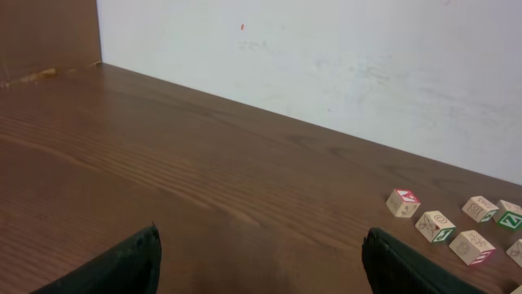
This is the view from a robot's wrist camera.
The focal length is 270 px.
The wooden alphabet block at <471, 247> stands 3.1 centimetres high.
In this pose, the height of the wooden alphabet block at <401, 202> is 3.0 centimetres.
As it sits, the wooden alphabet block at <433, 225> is 3.0 centimetres tall.
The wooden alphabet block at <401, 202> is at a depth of 38.5 centimetres.
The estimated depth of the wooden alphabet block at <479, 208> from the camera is 42.0 centimetres.
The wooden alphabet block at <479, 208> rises 3.0 centimetres from the table.
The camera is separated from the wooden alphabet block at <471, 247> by 33.4 centimetres.
